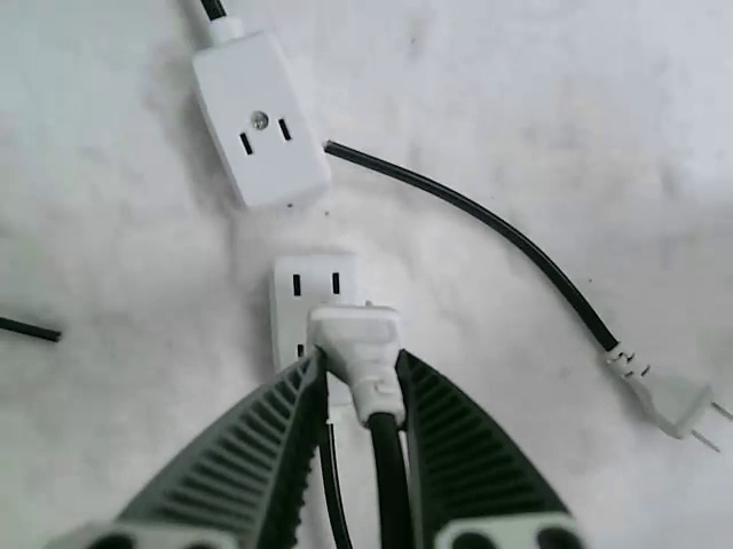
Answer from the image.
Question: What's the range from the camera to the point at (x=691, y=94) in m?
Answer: 0.189

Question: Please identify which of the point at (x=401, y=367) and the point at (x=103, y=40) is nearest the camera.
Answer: point at (x=401, y=367)

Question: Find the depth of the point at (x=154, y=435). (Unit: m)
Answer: 0.179

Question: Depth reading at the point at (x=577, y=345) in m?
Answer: 0.196

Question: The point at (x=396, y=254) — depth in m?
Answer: 0.185

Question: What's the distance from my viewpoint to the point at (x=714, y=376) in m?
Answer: 0.204

